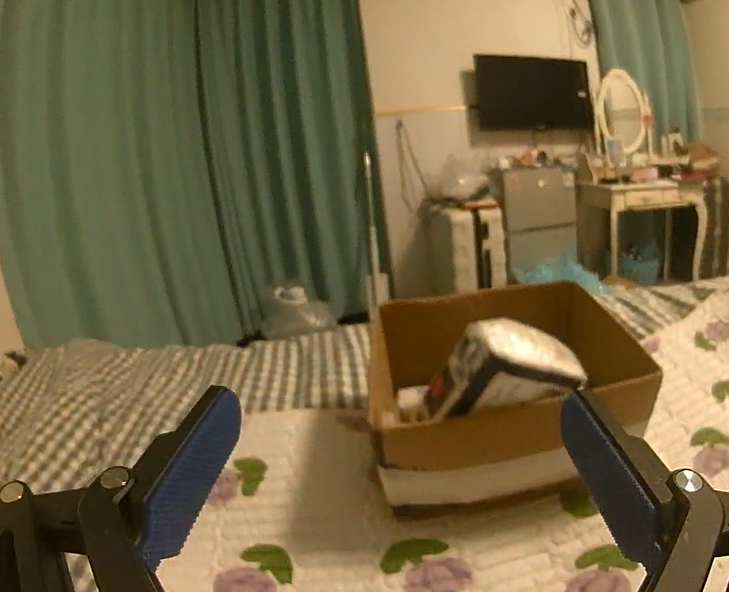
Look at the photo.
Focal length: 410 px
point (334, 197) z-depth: 2.2 m
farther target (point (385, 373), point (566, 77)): point (566, 77)
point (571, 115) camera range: 2.0 m
